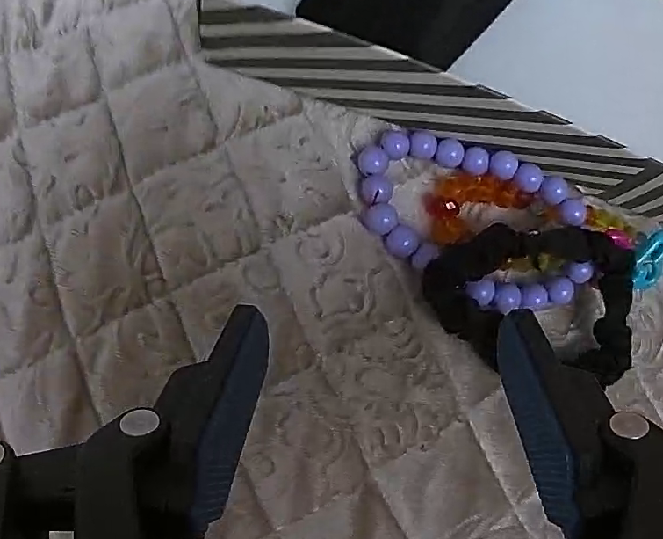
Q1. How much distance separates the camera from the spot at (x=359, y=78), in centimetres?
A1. 15.0 centimetres

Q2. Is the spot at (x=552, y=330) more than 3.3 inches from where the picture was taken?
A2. yes

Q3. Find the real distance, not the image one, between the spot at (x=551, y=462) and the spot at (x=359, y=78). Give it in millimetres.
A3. 116 millimetres

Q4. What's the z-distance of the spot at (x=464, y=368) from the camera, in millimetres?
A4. 154 millimetres

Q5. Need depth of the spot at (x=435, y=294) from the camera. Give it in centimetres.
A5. 14.7 centimetres

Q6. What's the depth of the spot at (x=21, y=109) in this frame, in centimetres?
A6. 15.1 centimetres

